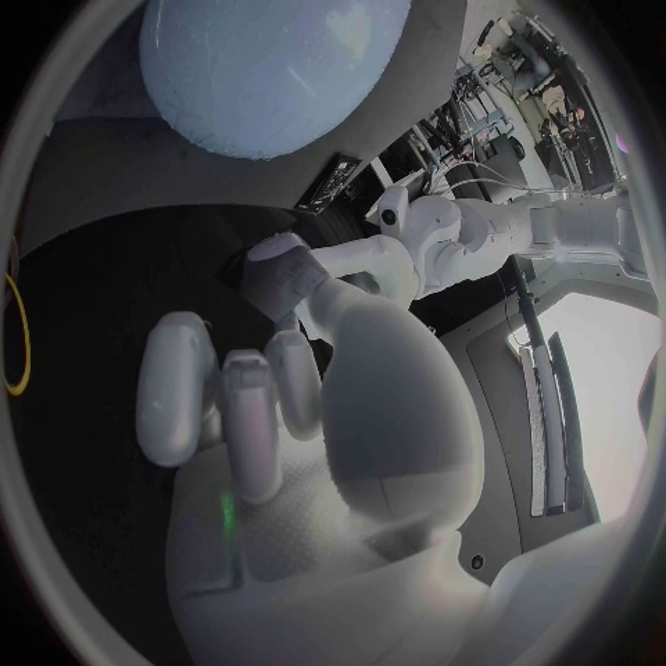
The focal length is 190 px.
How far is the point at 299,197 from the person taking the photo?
482 mm

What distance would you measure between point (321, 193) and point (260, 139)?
466 mm

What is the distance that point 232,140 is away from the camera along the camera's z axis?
0.270 ft

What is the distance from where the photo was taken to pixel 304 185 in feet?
1.460

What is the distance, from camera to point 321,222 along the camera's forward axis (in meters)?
1.532

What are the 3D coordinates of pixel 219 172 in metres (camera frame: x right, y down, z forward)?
(-0.182, -0.216, 0.238)

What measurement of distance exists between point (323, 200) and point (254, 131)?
1.741ft

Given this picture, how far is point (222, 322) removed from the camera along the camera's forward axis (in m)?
0.570

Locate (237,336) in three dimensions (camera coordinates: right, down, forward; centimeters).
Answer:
(-31.3, 1.1, 60.4)

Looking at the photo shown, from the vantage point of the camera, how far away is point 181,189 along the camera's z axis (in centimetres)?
20.6

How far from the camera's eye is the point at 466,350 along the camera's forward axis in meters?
2.190

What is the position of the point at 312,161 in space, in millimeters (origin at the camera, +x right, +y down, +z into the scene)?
(-36, -329, 376)

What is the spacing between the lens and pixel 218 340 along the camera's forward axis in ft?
1.766

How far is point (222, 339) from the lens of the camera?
552 mm
